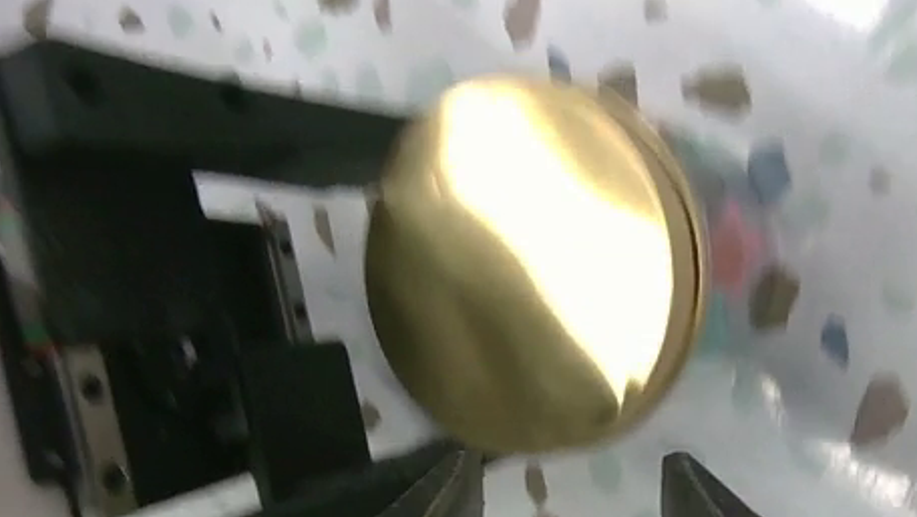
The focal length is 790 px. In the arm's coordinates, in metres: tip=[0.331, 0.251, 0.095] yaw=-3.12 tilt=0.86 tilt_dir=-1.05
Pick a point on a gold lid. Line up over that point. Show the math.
Gold lid: at (535, 276)
Where the gripper would land: (717, 399)
Gap right in the image ≈ -0.017 m
Gap up in the image ≈ 0.036 m
Image right, in the arm's axes = (cos(yaw), sin(yaw)) = (cos(-3.12), sin(-3.12)) = (-1.000, -0.022)
Image up, in the arm's axes = (-sin(yaw), cos(yaw)) = (0.022, -1.000)
Move = gap right × image right + gap up × image up = -0.017 × (-1.000, -0.022) + 0.036 × (0.022, -1.000) = (0.018, -0.036) m
Goal = tip + move = (0.331, 0.251) + (0.018, -0.036) = (0.349, 0.215) m
Length of the move = √(0.018² + (-0.036)²) = 0.040 m
Lined up before moving (within 0.02 m)? 0.040 ≥ 0.02, so no
